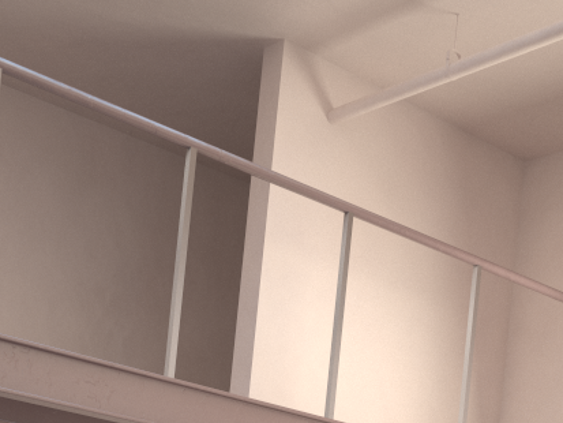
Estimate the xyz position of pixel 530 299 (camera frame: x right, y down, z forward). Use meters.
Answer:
(1.48, 0.50, 7.57)

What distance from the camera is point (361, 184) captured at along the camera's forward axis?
7029mm

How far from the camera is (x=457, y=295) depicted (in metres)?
7.38

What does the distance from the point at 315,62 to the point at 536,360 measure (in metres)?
2.10

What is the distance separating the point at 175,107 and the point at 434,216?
1651mm

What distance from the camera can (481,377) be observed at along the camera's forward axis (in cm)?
741

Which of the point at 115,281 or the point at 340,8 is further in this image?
the point at 115,281

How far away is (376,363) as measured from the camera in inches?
271

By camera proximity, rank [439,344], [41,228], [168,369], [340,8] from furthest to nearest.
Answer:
1. [41,228]
2. [439,344]
3. [340,8]
4. [168,369]

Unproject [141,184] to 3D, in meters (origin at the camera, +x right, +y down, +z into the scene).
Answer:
(-0.88, -0.15, 8.22)

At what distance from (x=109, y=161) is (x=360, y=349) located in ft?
7.24

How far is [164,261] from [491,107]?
2265mm

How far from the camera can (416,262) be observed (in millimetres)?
7205

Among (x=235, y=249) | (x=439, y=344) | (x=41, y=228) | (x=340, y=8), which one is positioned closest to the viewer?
(x=340, y=8)

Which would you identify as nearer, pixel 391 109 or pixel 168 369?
pixel 168 369

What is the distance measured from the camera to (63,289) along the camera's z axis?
7687mm

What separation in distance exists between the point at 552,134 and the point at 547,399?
4.89 ft

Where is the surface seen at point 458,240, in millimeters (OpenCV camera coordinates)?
(1024, 168, 7463)

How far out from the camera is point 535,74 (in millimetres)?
6906

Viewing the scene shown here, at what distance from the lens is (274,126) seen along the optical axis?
671 cm

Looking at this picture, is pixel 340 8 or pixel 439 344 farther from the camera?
pixel 439 344

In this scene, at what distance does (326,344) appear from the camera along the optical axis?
6.66 meters

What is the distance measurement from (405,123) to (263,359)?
171cm
